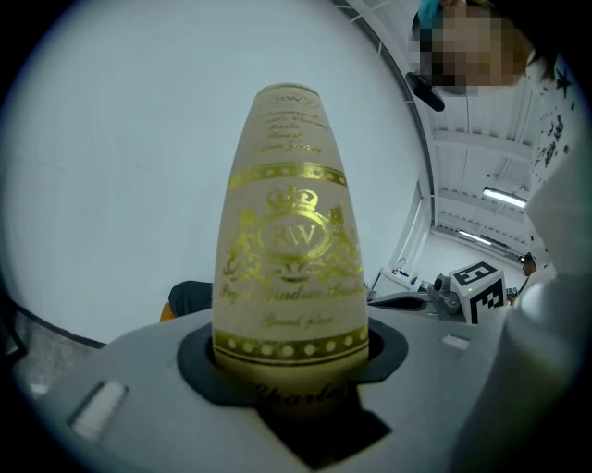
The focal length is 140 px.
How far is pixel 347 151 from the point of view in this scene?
68.8cm

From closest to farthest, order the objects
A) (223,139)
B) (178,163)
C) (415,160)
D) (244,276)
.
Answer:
(244,276), (178,163), (223,139), (415,160)

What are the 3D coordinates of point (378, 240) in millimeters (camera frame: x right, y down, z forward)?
(796, 62, 1222)

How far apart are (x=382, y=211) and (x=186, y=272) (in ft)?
4.553

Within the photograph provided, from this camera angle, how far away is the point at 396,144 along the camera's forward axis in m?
0.980

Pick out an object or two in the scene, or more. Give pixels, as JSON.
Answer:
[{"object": "cover", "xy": [290, 240]}]

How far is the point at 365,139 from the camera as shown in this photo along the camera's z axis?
0.742 meters

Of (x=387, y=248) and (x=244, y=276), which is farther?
(x=387, y=248)

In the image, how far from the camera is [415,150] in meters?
1.303

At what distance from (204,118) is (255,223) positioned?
0.518m

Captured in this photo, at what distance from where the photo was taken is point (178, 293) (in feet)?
1.272

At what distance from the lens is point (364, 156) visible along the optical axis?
2.555ft

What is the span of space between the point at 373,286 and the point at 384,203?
103.9 cm

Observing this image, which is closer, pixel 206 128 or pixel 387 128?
pixel 206 128

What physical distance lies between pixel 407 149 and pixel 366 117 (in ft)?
2.936

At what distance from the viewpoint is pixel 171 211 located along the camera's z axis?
35.0 centimetres

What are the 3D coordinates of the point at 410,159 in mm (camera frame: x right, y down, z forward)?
(1335, -878, 1239)

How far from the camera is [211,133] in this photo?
345 mm
